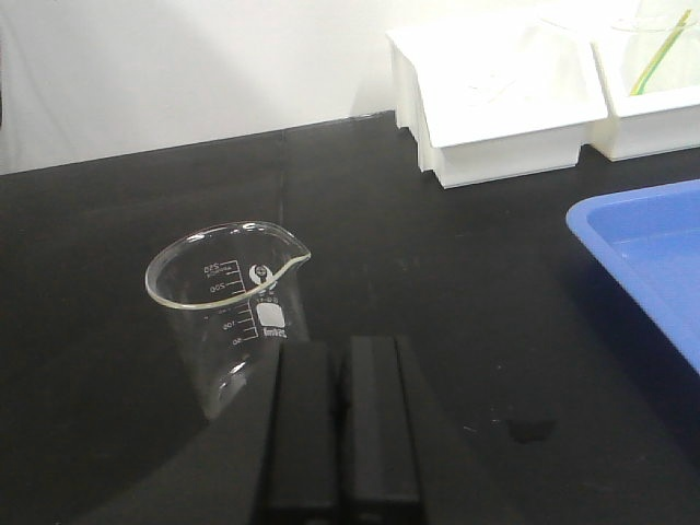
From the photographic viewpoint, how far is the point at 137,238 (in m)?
0.512

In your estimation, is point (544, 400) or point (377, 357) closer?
point (377, 357)

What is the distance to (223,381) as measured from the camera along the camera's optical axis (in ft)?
0.888

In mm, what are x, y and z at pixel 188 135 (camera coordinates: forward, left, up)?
(732, 211, 147)

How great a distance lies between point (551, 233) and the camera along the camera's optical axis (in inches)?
16.68

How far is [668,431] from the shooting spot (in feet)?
0.863

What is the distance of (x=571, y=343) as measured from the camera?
32.1 cm

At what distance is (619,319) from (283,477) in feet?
1.024

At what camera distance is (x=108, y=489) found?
27.8 cm

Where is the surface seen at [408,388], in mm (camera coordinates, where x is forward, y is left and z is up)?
(94, -11, -25)

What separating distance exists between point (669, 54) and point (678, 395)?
1.396 ft

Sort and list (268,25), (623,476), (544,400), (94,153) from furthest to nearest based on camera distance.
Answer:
(94,153) > (268,25) > (544,400) > (623,476)

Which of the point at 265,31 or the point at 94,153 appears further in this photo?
the point at 94,153

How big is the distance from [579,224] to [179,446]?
0.291 meters

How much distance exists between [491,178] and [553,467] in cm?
30.8

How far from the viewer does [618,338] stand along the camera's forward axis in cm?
32.0

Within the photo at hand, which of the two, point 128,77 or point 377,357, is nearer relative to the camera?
point 377,357

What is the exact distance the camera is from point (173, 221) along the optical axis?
0.534 metres

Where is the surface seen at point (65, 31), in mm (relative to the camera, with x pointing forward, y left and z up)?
(652, 338, 257)

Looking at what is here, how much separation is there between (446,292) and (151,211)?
0.336 m

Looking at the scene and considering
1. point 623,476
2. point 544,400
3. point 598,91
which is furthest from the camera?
point 598,91

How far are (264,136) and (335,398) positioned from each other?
657 mm

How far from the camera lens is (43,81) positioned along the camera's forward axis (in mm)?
678
